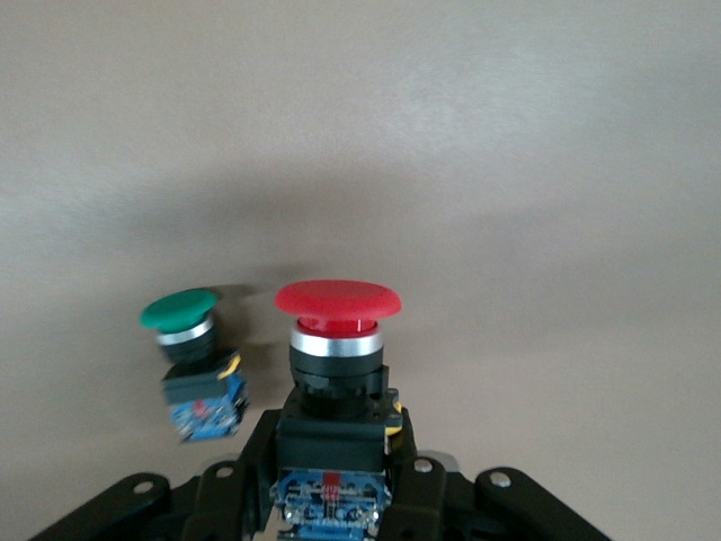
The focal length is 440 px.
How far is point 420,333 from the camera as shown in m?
0.25

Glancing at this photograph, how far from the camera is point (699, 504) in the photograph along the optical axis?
0.28 meters

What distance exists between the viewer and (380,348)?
0.14m

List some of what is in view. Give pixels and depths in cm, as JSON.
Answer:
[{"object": "red button", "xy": [338, 303], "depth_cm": 12.9}]

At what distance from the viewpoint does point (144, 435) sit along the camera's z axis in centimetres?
27.2

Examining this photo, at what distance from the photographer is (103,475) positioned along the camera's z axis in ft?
0.92

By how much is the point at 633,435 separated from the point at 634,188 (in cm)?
15.2

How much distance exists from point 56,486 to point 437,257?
0.942 feet

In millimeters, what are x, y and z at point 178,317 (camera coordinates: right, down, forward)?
(-93, 23, 219)

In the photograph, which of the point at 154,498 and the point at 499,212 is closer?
the point at 154,498

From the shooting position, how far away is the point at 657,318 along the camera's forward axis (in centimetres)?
24.6

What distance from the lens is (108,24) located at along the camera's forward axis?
0.21 metres

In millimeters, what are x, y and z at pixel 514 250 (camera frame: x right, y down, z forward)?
(82, -12, 237)

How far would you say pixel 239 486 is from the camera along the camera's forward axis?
0.11 m

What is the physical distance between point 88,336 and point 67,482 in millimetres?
109

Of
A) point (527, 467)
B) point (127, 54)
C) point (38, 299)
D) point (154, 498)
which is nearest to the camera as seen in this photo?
point (154, 498)

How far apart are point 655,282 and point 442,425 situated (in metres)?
0.15

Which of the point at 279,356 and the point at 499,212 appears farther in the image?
the point at 279,356
